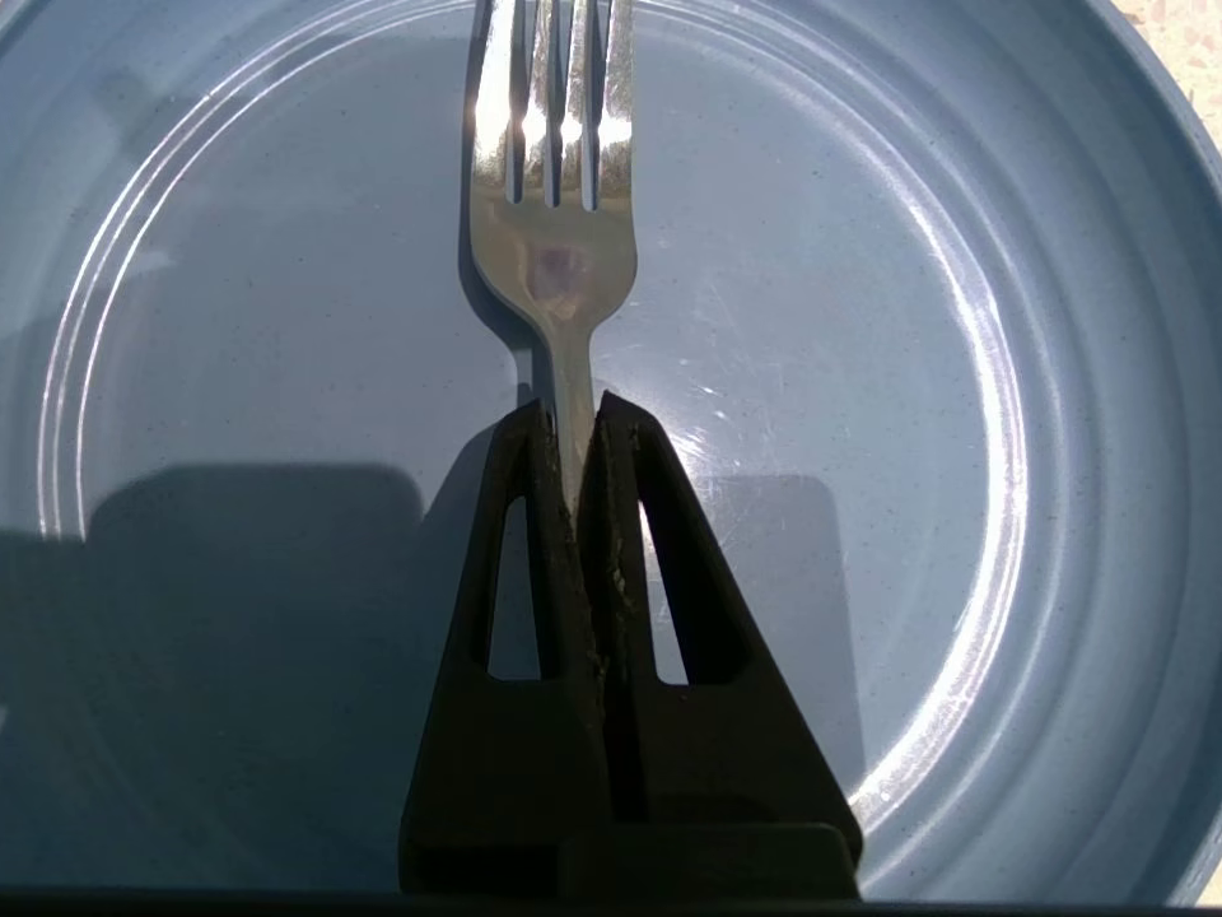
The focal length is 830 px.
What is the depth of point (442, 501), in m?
0.127
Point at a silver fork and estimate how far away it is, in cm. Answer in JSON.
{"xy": [553, 246], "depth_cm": 12.7}
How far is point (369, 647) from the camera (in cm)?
12.5
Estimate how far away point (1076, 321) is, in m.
0.132
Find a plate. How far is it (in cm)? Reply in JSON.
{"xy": [185, 361], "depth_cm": 12.9}
